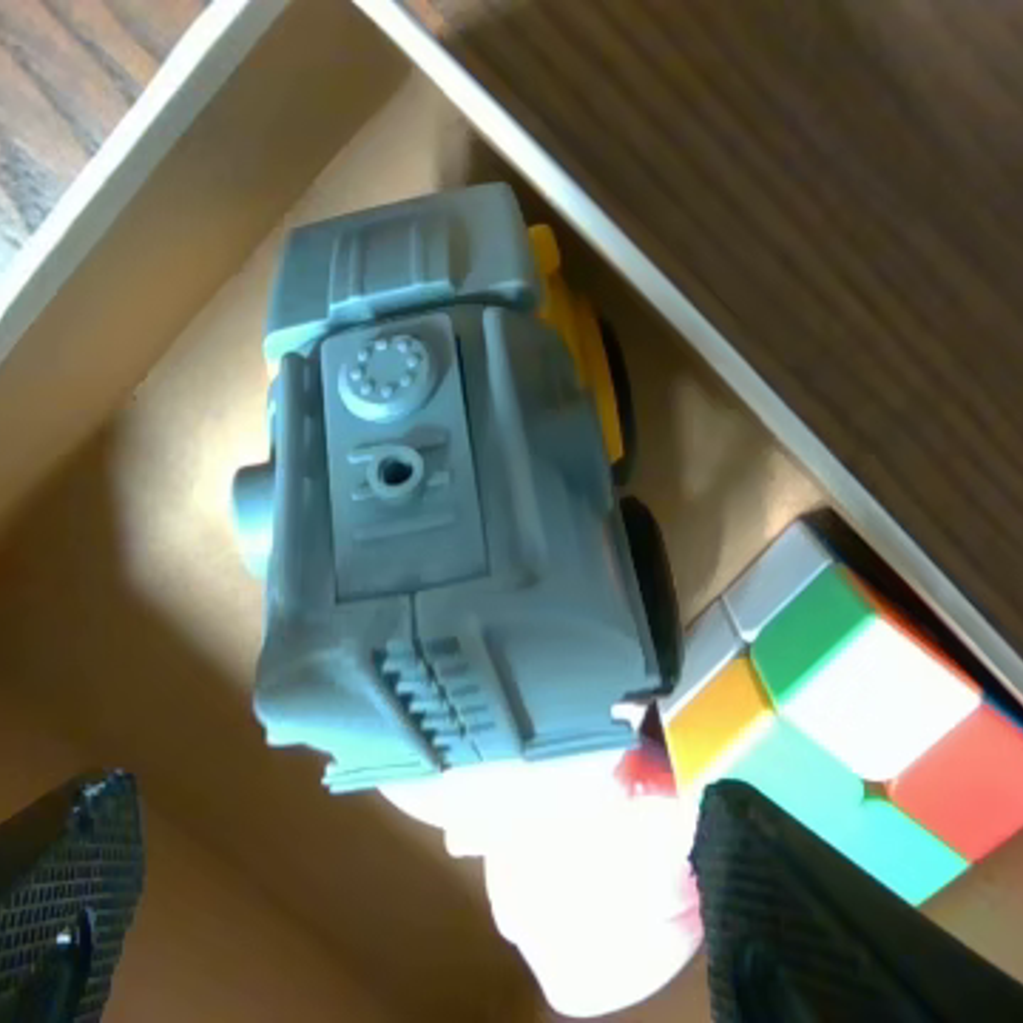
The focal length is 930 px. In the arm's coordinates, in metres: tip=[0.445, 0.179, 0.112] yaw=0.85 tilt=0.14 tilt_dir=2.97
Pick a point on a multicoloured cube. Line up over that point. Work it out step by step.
Multicoloured cube: at (822, 708)
Going straight down, the gripper lands at: (425, 728)
Offset right in the picture ≈ 0.071 m
Offset up in the picture ≈ -0.027 m, ignoring height (the point only appears above the landing spot because of the viewpoint)
Picture right, in the arm's axes = (cos(yaw), sin(yaw)) = (cos(0.85), sin(0.85)) = (0.660, 0.751)
Picture up, in the arm's axes = (-sin(yaw), cos(yaw)) = (-0.751, 0.660)
Move = offset right * picture right + offset up * picture up = 0.071 * (0.660, 0.751) + (-0.027) * (-0.751, 0.660) = (0.067, 0.036) m
Goal = tip + move = (0.445, 0.179) + (0.067, 0.036) = (0.512, 0.215) m
Length of the move = sqrt(0.067^2 + 0.036^2) = 0.076 m
Lined up before moving (within 0.02 m)? 0.076 >= 0.02, so no
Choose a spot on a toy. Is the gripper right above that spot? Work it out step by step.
Toy: at (456, 555)
Going straight down, the gripper lands at: (425, 728)
Offset right in the picture ≈ 0.004 m
Offset up in the picture ≈ 0.023 m
Picture right, in the arm's axes = (cos(yaw), sin(yaw)) = (cos(0.85), sin(0.85)) = (0.660, 0.751)
Picture up, in the arm's axes = (-sin(yaw), cos(yaw)) = (-0.751, 0.660)
Move = offset right * picture right + offset up * picture up = 0.004 * (0.660, 0.751) + 0.023 * (-0.751, 0.660) = (-0.015, 0.018) m
Goal = tip + move = (0.445, 0.179) + (-0.015, 0.018) = (0.430, 0.197) m
Length of the move = sqrt((-0.015)^2 + 0.018^2) = 0.023 m
Lined up (within 0.02 m)? 0.023 >= 0.02, so no
